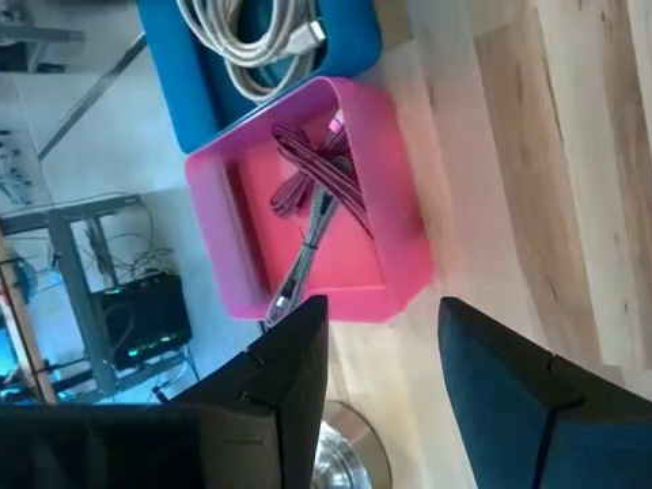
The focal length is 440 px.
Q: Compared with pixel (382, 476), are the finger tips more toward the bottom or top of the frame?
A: top
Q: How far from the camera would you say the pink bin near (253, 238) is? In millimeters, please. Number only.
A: 528
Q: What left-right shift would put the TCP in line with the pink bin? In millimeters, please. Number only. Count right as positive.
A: -122
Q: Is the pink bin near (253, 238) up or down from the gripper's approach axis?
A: down
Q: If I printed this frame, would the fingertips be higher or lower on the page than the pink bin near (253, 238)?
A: lower
